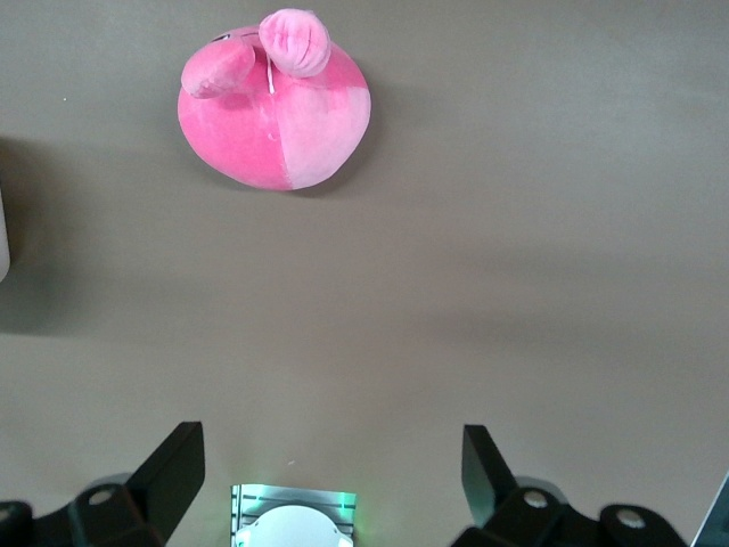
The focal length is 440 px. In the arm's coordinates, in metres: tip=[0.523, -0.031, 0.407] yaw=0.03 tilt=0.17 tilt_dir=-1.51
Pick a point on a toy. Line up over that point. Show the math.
Toy: at (275, 101)
Where the gripper would land: (352, 229)
Gap right in the image ≈ -0.060 m
Gap up in the image ≈ 0.139 m
Image right, in the arm's axes = (cos(yaw), sin(yaw)) = (cos(0.03), sin(0.03)) = (1.000, 0.030)
Image up, in the arm's axes = (-sin(yaw), cos(yaw)) = (-0.030, 1.000)
Move = gap right * image right + gap up * image up = -0.060 * (1.000, 0.030) + 0.139 * (-0.030, 1.000) = (-0.064, 0.137) m
Goal = tip + move = (0.523, -0.031) + (-0.064, 0.137) = (0.459, 0.106) m
Length of the move = sqrt((-0.064)^2 + 0.137^2) = 0.151 m
Lined up to begin with (within 0.02 m)? 0.151 >= 0.02, so no
